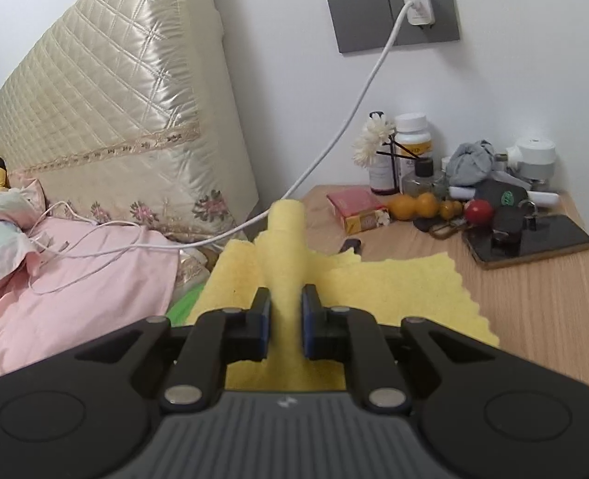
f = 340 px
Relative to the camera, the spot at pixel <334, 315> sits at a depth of 98 millimeters.
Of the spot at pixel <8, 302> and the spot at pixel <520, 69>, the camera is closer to the spot at pixel <520, 69>.
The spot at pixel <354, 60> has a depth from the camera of 427 millimeters.
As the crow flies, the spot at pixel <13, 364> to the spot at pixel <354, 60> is 590 millimeters.
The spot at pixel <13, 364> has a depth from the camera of 291 millimeters.
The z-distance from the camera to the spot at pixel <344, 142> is 498 millimeters.
